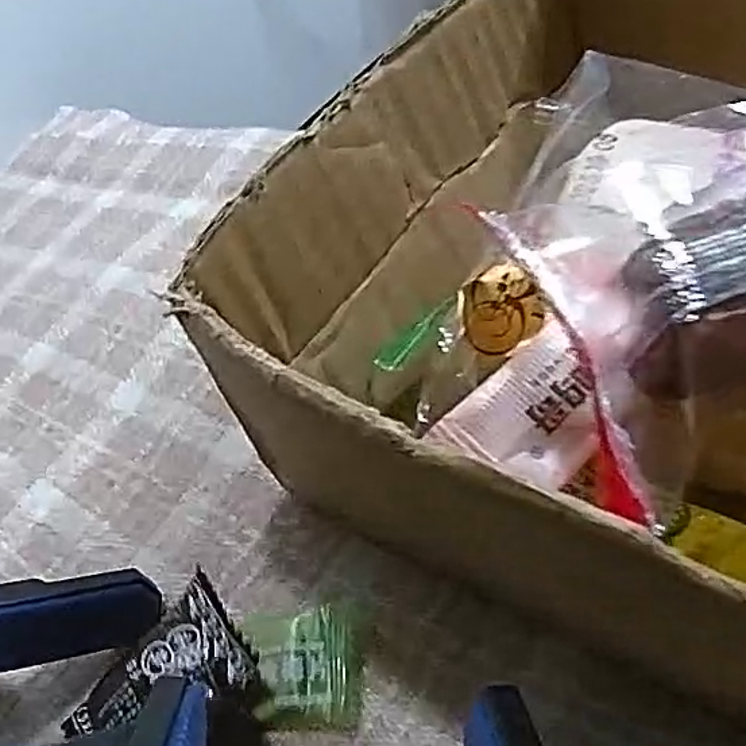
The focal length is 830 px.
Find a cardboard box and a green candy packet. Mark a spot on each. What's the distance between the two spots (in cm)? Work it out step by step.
Cardboard box: at (278, 297), depth ≈ 16.8 cm
Green candy packet: at (308, 650), depth ≈ 16.0 cm
Difference across the image ≈ 7.1 cm
Depth difference = 16.8 - 16.0 = 0.8 cm
Total distance = √(difference across the image² + depth difference²) = √(7.1² + 0.8²) = 7.1 cm
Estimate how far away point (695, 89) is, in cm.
14.5
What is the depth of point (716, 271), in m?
0.098
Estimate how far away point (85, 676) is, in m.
0.183
